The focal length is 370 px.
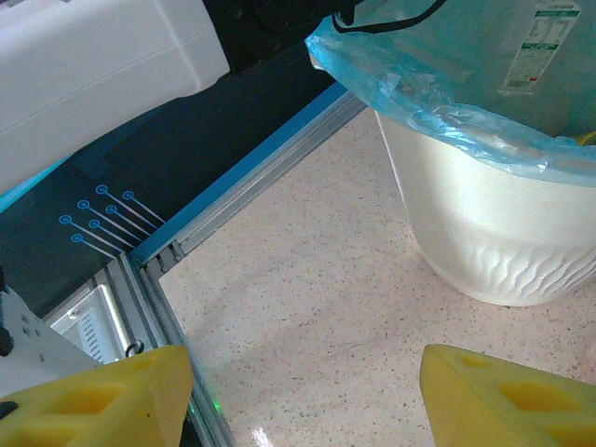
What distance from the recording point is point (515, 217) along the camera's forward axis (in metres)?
0.23

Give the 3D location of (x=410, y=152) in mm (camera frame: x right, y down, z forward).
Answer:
(75, -51, 246)

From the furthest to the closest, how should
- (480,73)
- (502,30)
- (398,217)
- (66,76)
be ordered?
(398,217)
(480,73)
(502,30)
(66,76)

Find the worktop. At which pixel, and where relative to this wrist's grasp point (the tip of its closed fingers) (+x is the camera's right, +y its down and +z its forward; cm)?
[318,279], offset (2.5, 3.9, 42.1)

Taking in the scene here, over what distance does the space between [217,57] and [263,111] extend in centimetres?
51.1

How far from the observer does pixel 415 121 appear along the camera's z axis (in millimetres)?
196

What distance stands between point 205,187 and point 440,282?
1.468 ft

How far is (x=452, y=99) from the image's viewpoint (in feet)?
0.62

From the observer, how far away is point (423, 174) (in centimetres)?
25.7

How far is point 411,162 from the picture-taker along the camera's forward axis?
0.26 m

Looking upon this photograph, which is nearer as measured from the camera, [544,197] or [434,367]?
[434,367]

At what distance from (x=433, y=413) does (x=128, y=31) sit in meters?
0.17

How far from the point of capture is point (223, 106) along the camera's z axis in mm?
601

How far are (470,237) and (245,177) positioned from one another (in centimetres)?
47.2

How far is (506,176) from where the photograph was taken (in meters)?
0.19

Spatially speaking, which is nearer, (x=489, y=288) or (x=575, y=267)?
(x=575, y=267)

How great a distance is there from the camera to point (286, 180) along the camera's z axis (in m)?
0.62

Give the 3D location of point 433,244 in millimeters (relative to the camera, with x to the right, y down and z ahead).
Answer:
(136, 18, 370)
